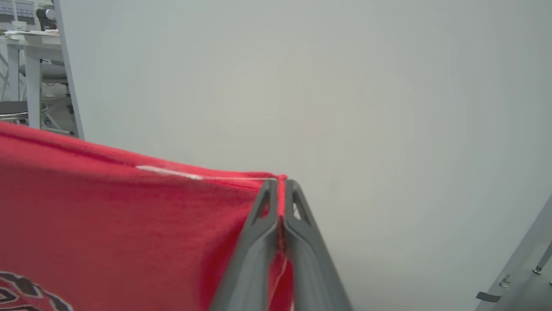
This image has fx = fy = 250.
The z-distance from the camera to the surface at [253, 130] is 23.4 inches.
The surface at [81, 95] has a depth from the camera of 29.7 inches.
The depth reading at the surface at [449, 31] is 16.3 inches.
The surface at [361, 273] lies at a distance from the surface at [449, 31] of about 21.4 inches.
